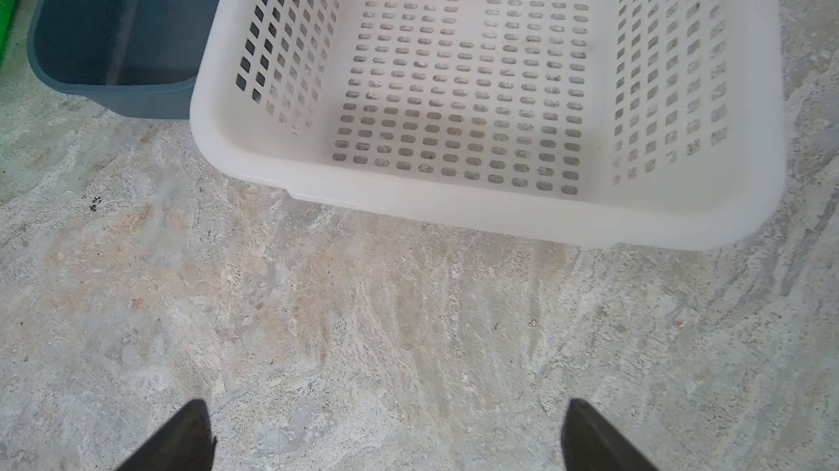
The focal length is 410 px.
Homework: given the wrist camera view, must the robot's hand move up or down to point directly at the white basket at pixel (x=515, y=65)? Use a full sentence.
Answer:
Pointing the TCP at the white basket at pixel (x=515, y=65) means moving it in the image up.
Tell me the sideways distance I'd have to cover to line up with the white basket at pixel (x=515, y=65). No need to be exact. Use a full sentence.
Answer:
The side-to-side move that centers the gripper on the white basket at pixel (x=515, y=65) is 10 cm right.
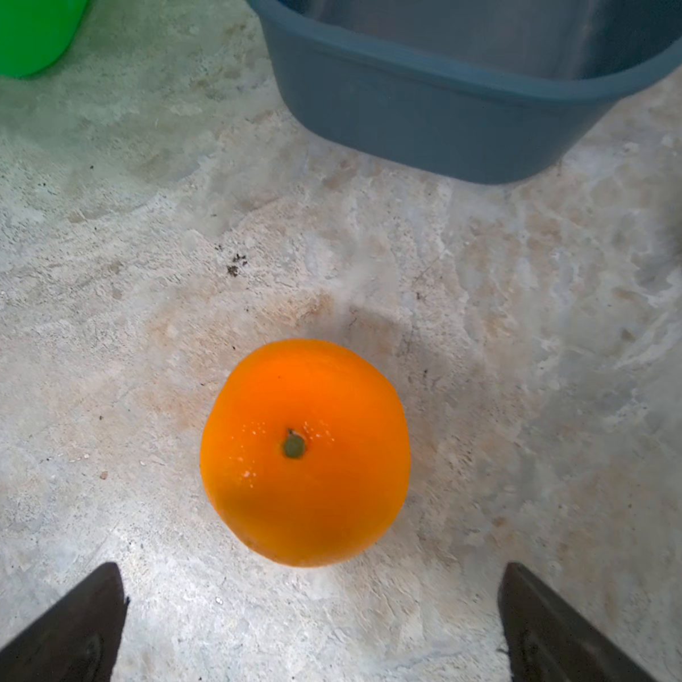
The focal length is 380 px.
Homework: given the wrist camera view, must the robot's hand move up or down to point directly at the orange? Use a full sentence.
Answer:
Pointing the TCP at the orange means moving it in the image up.
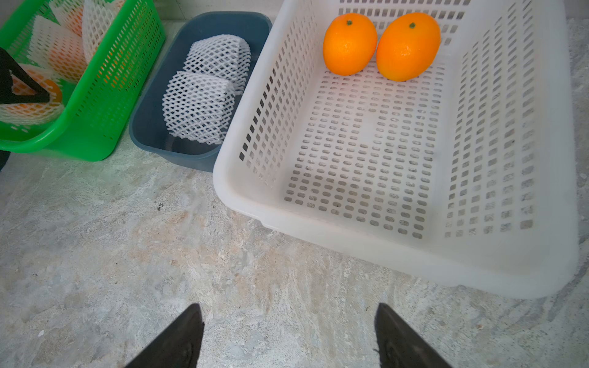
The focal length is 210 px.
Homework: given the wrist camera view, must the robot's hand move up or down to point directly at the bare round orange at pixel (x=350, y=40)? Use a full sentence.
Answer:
Pointing the TCP at the bare round orange at pixel (x=350, y=40) means moving it in the image up.
